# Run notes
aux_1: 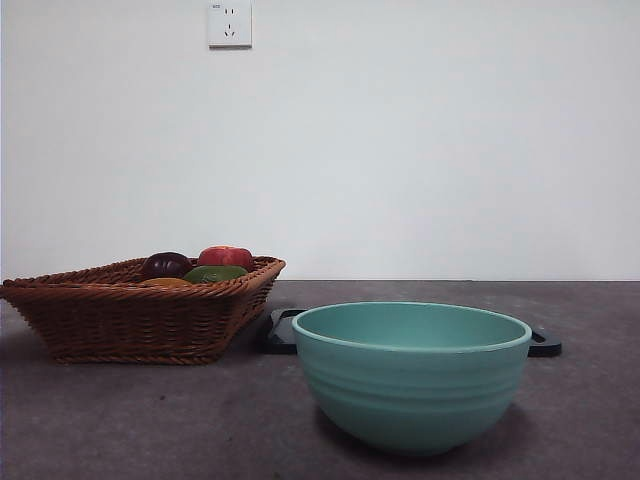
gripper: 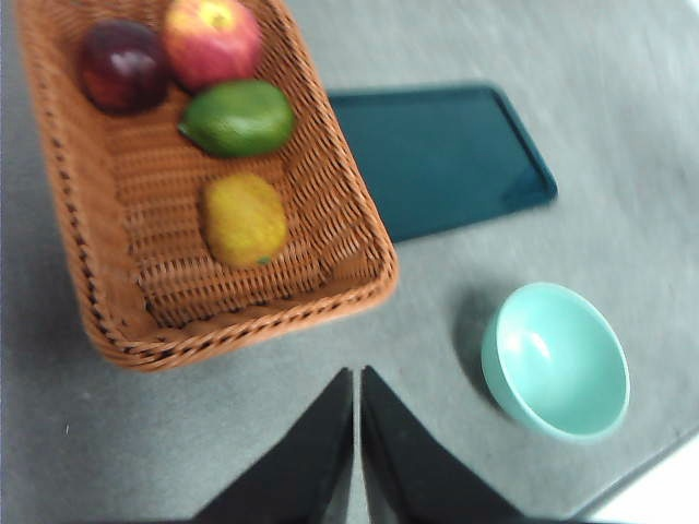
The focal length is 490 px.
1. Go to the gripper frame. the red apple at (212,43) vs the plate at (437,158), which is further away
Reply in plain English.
It's the plate.
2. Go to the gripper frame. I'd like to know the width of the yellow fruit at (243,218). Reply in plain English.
Around 2.2 in, I'd say.
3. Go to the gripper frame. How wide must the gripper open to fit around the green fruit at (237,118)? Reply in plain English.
Approximately 2.2 in.
